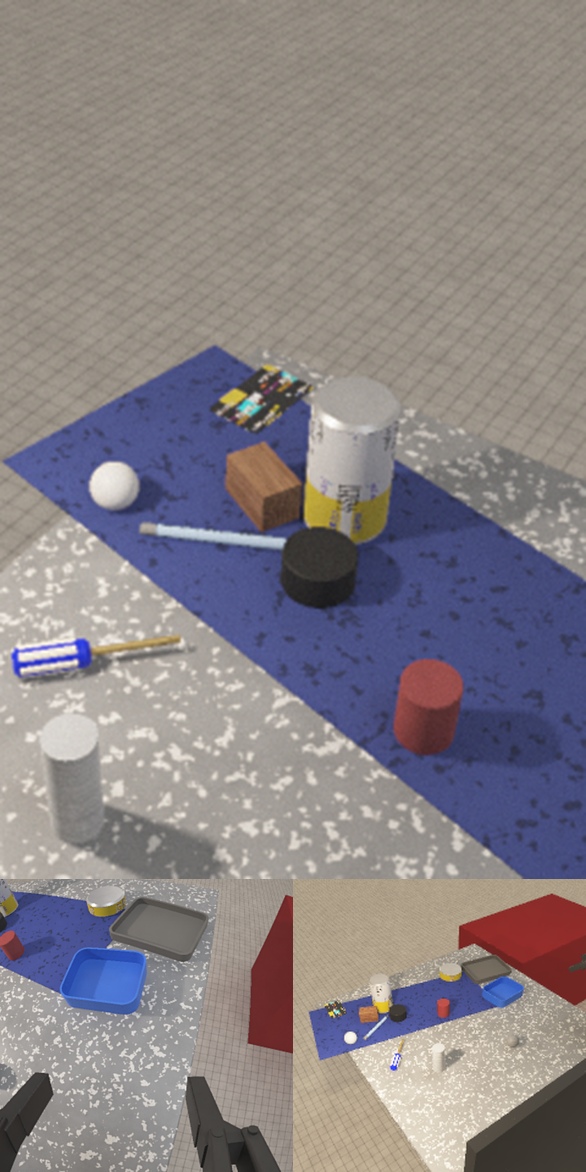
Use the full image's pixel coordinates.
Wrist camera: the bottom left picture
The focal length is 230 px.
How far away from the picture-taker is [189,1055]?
324 millimetres

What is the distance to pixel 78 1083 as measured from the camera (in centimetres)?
31.4

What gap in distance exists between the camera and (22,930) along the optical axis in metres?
0.467

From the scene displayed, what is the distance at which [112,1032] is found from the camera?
345 mm

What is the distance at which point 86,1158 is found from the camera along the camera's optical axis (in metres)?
0.269

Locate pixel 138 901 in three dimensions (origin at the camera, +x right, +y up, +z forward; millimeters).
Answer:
(-19, 273, 461)

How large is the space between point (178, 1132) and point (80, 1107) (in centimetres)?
91.8

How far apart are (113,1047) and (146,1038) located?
0.167 ft

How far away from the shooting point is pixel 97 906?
43.1 cm

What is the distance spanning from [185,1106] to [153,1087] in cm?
90.5

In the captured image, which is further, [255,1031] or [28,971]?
[255,1031]

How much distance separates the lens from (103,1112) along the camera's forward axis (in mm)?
296

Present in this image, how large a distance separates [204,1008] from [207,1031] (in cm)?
14.9

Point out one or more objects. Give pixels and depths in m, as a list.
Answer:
- cylinder (11, 945): 0.391 m
- can (106, 901): 0.432 m
- tray (105, 980): 0.381 m

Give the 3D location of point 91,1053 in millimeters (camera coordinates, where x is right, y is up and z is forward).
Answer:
(-81, -41, 333)

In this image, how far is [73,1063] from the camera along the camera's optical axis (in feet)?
1.074
